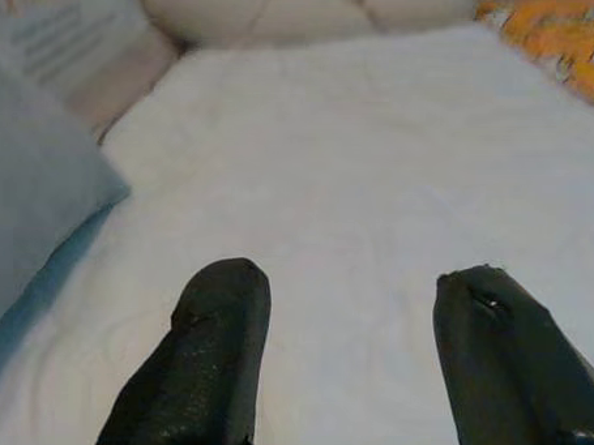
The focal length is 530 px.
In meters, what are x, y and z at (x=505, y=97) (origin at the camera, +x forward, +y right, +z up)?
(0.778, 0.302, 0.181)

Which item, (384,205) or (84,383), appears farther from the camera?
(384,205)

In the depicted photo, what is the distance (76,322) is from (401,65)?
713mm

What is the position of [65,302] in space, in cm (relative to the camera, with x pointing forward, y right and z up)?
(46.4, -20.0, -6.9)

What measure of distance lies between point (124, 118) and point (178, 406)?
86.2cm

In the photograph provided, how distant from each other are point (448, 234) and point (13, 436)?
379mm

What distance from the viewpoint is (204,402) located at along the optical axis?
6.1 cm

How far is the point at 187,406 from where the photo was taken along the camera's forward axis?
61mm

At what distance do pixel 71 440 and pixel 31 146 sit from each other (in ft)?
0.88

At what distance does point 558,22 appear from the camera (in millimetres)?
1024

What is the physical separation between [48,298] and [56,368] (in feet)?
0.31

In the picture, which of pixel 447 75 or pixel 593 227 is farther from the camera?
pixel 447 75

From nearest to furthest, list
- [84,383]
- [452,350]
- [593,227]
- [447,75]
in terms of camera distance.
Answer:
[452,350]
[84,383]
[593,227]
[447,75]

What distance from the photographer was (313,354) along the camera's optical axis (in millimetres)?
380

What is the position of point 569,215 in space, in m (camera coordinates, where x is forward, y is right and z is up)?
(0.495, 0.255, 0.006)

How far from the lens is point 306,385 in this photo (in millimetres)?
356

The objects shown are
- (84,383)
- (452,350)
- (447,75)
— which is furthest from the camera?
(447,75)

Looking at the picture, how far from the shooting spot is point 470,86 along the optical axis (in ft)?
2.72

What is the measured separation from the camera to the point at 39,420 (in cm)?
35.8

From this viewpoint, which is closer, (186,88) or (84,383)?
(84,383)

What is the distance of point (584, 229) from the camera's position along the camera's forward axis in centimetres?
47.3

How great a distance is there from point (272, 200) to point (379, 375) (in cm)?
27.1

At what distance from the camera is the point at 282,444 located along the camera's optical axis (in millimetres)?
325
